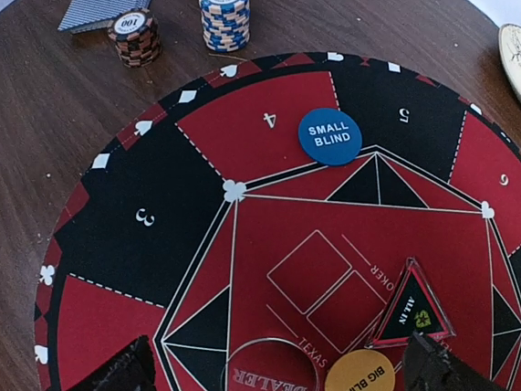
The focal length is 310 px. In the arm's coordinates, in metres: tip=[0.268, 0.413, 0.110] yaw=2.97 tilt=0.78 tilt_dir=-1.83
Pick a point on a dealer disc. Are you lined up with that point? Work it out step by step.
Dealer disc: at (271, 377)
Where the gripper would land, going straight down: (269, 334)
Error right in the image ≈ 0.000 m
Error up in the image ≈ -0.028 m
Image right, in the arm's axes = (cos(yaw), sin(yaw)) = (cos(2.97), sin(2.97)) = (-0.985, 0.171)
Image up, in the arm's axes = (-sin(yaw), cos(yaw)) = (-0.171, -0.985)
Move = error right * image right + error up * image up = 0.000 * (-0.985, 0.171) + (-0.028) * (-0.171, -0.985) = (0.005, 0.028) m
New position = tip + move = (0.268, 0.413) + (0.005, 0.028) = (0.273, 0.441) m
Length of the move = sqrt(0.005^2 + 0.028^2) = 0.028 m
Lined up (within 0.02 m)? 0.028 >= 0.02, so no
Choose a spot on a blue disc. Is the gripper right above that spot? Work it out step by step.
Blue disc: at (330, 136)
Where the gripper would land, going straight down: (269, 334)
Error right in the image ≈ 0.045 m
Error up in the image ≈ 0.137 m
Image right, in the arm's axes = (cos(yaw), sin(yaw)) = (cos(2.97), sin(2.97)) = (-0.985, 0.171)
Image up, in the arm's axes = (-sin(yaw), cos(yaw)) = (-0.171, -0.985)
Move = error right * image right + error up * image up = 0.045 * (-0.985, 0.171) + 0.137 * (-0.171, -0.985) = (-0.068, -0.127) m
New position = tip + move = (0.268, 0.413) + (-0.068, -0.127) = (0.200, 0.286) m
Length of the move = sqrt((-0.068)^2 + (-0.127)^2) = 0.144 m
Lined up (within 0.02 m)? 0.144 >= 0.02, so no
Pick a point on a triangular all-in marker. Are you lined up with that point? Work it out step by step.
Triangular all-in marker: at (413, 309)
Where the gripper would land, going straight down: (269, 334)
Error right in the image ≈ 0.098 m
Error up in the image ≈ 0.010 m
Image right, in the arm's axes = (cos(yaw), sin(yaw)) = (cos(2.97), sin(2.97)) = (-0.985, 0.171)
Image up, in the arm's axes = (-sin(yaw), cos(yaw)) = (-0.171, -0.985)
Move = error right * image right + error up * image up = 0.098 * (-0.985, 0.171) + 0.010 * (-0.171, -0.985) = (-0.098, 0.007) m
New position = tip + move = (0.268, 0.413) + (-0.098, 0.007) = (0.170, 0.420) m
Length of the move = sqrt((-0.098)^2 + 0.007^2) = 0.098 m
Lined up (within 0.02 m)? 0.098 >= 0.02, so no
